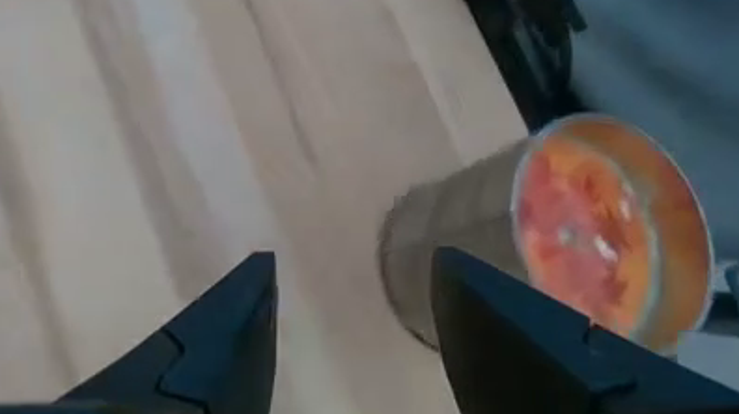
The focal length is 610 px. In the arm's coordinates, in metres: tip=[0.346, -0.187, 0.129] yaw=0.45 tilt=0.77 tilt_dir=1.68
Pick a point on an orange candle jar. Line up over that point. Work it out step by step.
Orange candle jar: pixel (570, 237)
Going straight down, the gripper lands at: (214, 334)
Offset right in the picture ~ 0.090 m
Offset up in the picture ~ 0.023 m
Picture right, in the arm's axes = (cos(yaw), sin(yaw)) = (cos(0.45), sin(0.45)) = (0.900, 0.435)
Picture up, in the arm's axes = (-sin(yaw), cos(yaw)) = (-0.435, 0.900)
Move = offset right * picture right + offset up * picture up = 0.090 * (0.900, 0.435) + 0.023 * (-0.435, 0.900) = (0.071, 0.060) m
Goal = tip + move = (0.346, -0.187) + (0.071, 0.060) = (0.417, -0.127) m
Length of the move = sqrt(0.071**2 + 0.060**2) = 0.093 m
Already lined up (within 0.02 m)? 0.093 >= 0.02, so no
